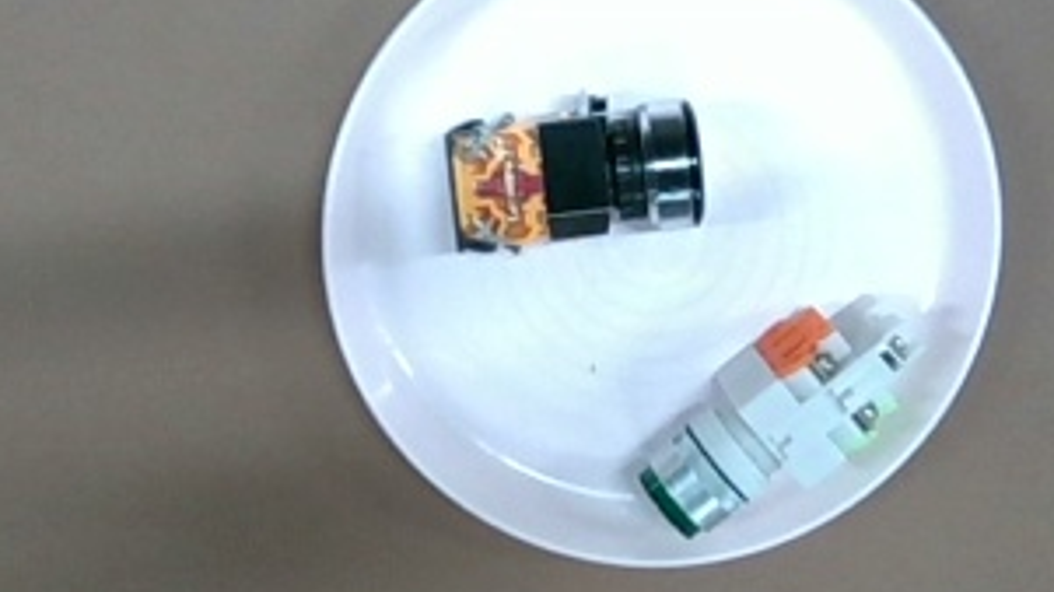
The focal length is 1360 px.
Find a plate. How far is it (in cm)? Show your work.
Location: (519, 376)
Endpoints: (323, 232), (999, 232)
Apparent size = 999 − 323 = 676 px
Physical size ≈ 18.6 cm
Distance = focal length × physical size ÷ apparent size = 1360 × 18.6 ÷ 676 = 37.4 cm
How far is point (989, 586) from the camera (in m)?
0.404
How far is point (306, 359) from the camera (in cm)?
39.5
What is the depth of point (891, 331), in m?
0.363
